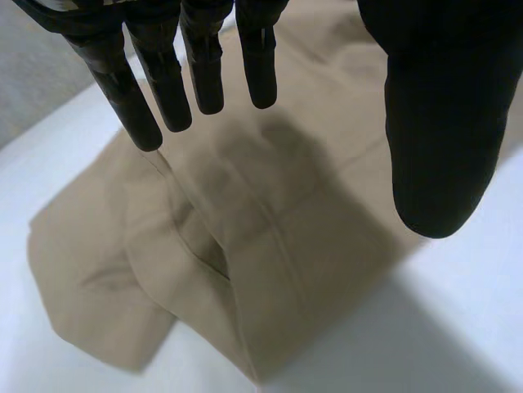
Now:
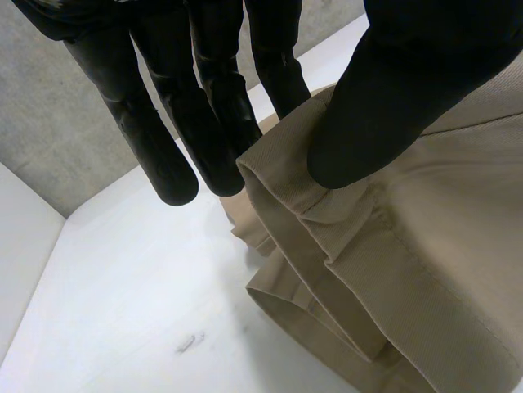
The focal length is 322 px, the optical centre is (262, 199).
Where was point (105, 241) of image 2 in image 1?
[33, 177]
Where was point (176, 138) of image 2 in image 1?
hidden
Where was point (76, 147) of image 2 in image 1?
out of view
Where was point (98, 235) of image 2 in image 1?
[25, 173]
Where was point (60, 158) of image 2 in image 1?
out of view
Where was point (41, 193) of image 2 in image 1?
out of view
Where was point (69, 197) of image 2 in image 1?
out of view
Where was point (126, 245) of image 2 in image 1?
[55, 178]
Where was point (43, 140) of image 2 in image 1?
out of view
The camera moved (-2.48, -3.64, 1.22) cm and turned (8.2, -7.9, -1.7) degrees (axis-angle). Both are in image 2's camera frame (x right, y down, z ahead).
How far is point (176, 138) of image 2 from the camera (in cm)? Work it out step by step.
Match in image 1: hidden, so can't triangulate
Depth by eye ≈ 73.7 cm
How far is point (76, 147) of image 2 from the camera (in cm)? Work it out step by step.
Match in image 1: out of view, so can't triangulate
Depth by eye ≈ 68.5 cm
